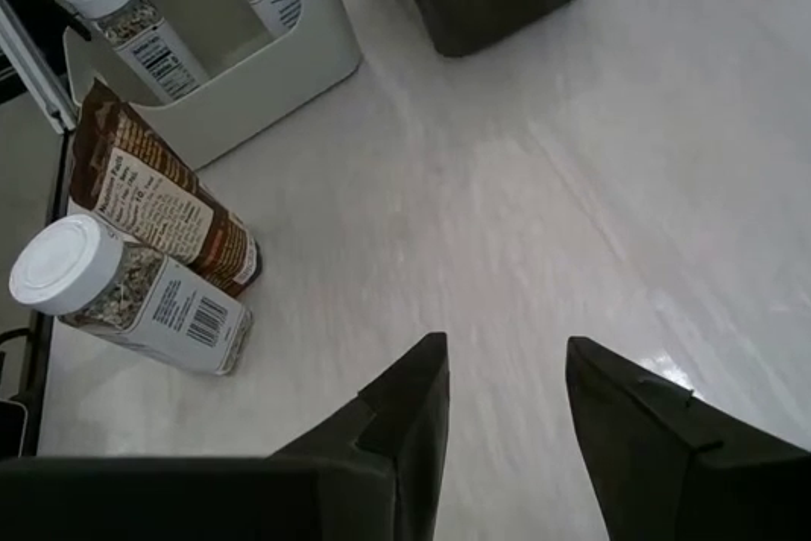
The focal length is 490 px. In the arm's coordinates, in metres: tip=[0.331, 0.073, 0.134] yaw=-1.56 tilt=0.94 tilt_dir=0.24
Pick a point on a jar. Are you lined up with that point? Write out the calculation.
Jar: pixel (129, 291)
Spot straight below the gripper: (573, 462)
Offset right in the image ≈ -0.180 m
Offset up in the image ≈ 0.064 m
Image right, in the arm's axes = (cos(yaw), sin(yaw)) = (cos(-1.56), sin(-1.56)) = (0.011, -1.000)
Image up, in the arm's axes = (-sin(yaw), cos(yaw)) = (1.000, 0.011)
Move = offset right * image right + offset up * image up = -0.180 * (0.011, -1.000) + 0.064 * (1.000, 0.011) = (0.062, 0.181) m
New position = tip + move = (0.331, 0.073) + (0.062, 0.181) = (0.393, 0.254) m
Length of the move = sqrt(0.062^2 + 0.181^2) = 0.191 m
Lined up (within 0.02 m)? 0.191 >= 0.02, so no
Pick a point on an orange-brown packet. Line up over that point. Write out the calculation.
Orange-brown packet: pixel (160, 207)
Spot straight below the gripper: (573, 462)
Offset right in the image ≈ -0.191 m
Offset up in the image ≈ 0.119 m
Image right, in the arm's axes = (cos(yaw), sin(yaw)) = (cos(-1.56), sin(-1.56)) = (0.011, -1.000)
Image up, in the arm's axes = (-sin(yaw), cos(yaw)) = (1.000, 0.011)
Move = offset right * image right + offset up * image up = -0.191 * (0.011, -1.000) + 0.119 * (1.000, 0.011) = (0.117, 0.192) m
New position = tip + move = (0.331, 0.073) + (0.117, 0.192) = (0.448, 0.265) m
Length of the move = sqrt(0.117^2 + 0.192^2) = 0.225 m
Lined up to begin with (within 0.02 m)? 0.225 >= 0.02, so no
